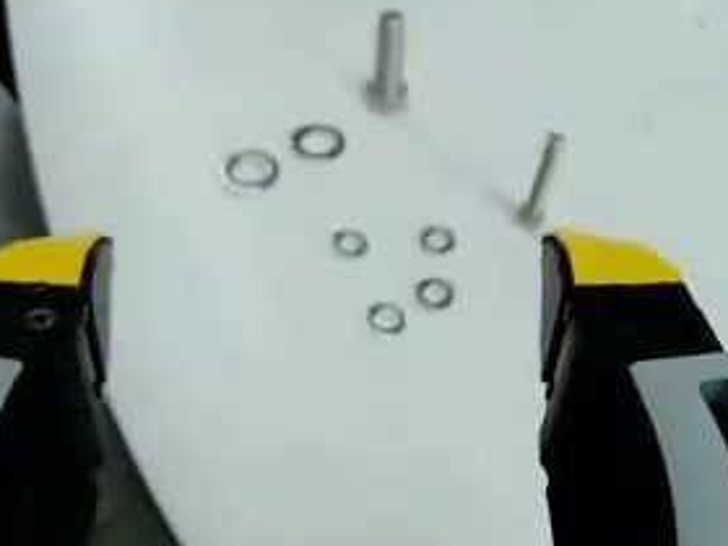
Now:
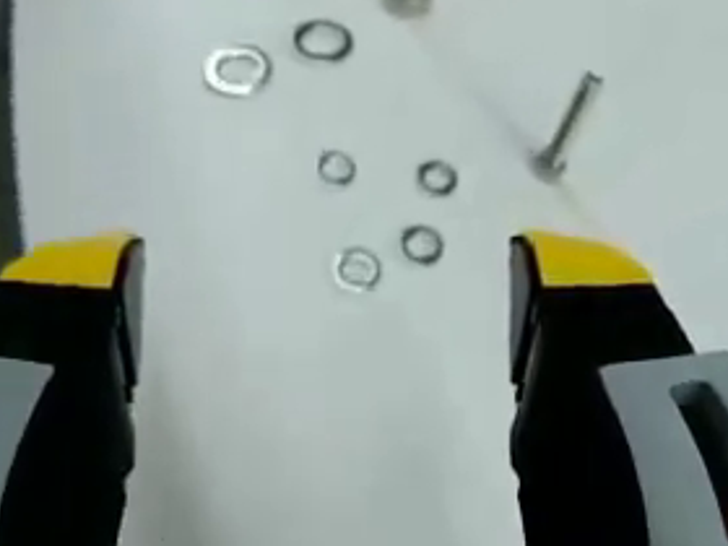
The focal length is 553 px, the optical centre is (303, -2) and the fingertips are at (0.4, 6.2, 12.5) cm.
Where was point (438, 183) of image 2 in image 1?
[438, 243]
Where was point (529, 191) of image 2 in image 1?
[517, 239]
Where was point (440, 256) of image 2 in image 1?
[451, 300]
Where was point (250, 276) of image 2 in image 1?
[289, 338]
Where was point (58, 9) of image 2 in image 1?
[68, 127]
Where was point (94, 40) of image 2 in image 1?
[110, 155]
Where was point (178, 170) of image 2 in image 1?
[208, 259]
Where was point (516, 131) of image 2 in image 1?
[497, 193]
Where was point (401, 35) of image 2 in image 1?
[386, 128]
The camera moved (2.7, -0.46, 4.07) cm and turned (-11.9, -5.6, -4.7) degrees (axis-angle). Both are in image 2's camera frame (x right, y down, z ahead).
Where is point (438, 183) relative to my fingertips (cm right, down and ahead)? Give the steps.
Match in image 1: (438, 243)
Lens distortion: too large to triangulate
Depth by eye ≈ 22.5 cm
Right of the camera ≈ 5.8 cm
Down from the camera ≈ 8.0 cm
Offset = (right, down, depth) - fingertips = (5.8, 8.0, 22.5) - (0.4, 6.2, 12.5) = (5.4, 1.8, 10.0) cm
Between the fingers? no
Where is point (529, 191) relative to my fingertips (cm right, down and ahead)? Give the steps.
Match in image 1: (517, 239)
Lens distortion: too large to triangulate
Depth by eye ≈ 21.9 cm
Right of the camera ≈ 9.9 cm
Down from the camera ≈ 8.5 cm
Offset = (right, down, depth) - fingertips = (9.9, 8.5, 21.9) - (0.4, 6.2, 12.5) = (9.5, 2.3, 9.4) cm
Between the fingers? no
